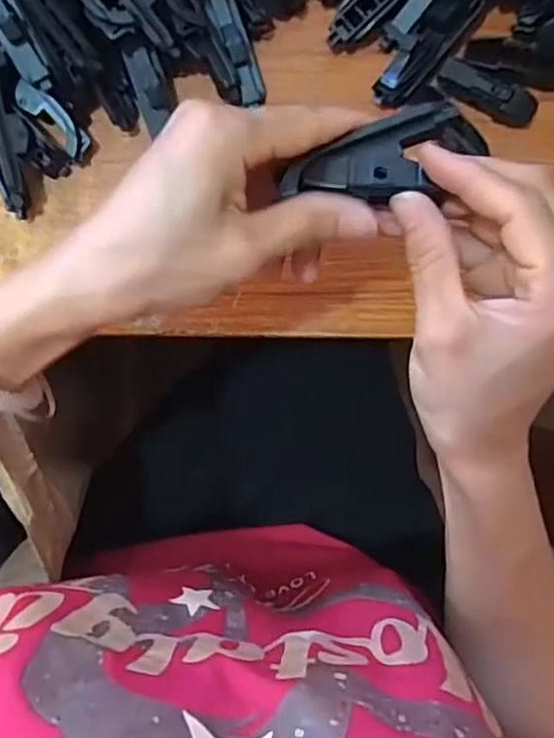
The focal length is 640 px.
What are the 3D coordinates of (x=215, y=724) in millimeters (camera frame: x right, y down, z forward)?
(-18, 102, 185)

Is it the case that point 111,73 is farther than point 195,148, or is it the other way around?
point 111,73

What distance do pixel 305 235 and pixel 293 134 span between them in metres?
0.036

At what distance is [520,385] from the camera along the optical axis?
23.3 centimetres

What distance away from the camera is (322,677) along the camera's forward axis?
0.684ft

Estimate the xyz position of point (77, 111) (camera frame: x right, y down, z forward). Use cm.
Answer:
(-11.0, -14.1, 34.6)

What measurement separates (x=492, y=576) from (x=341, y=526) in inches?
5.94

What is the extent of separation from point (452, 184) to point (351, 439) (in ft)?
0.763

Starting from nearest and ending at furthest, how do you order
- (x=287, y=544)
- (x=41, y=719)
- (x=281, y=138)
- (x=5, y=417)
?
(x=41, y=719) → (x=281, y=138) → (x=5, y=417) → (x=287, y=544)

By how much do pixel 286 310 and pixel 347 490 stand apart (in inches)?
5.70

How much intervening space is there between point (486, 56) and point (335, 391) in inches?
8.58

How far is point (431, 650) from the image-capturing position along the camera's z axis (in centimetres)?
24.1

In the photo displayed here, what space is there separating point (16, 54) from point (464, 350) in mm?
267

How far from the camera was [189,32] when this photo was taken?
1.081 feet

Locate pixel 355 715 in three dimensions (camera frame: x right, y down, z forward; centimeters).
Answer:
(2.3, 10.2, 19.3)

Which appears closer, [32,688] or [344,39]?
[32,688]

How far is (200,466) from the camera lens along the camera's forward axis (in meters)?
0.462

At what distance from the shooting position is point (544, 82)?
34.8 cm

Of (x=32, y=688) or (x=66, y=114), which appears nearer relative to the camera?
(x=32, y=688)

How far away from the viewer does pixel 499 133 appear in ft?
1.165

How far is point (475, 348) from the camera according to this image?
0.234 metres

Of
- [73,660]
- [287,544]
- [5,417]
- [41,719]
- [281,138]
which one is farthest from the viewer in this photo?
[287,544]

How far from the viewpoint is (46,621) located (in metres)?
0.211
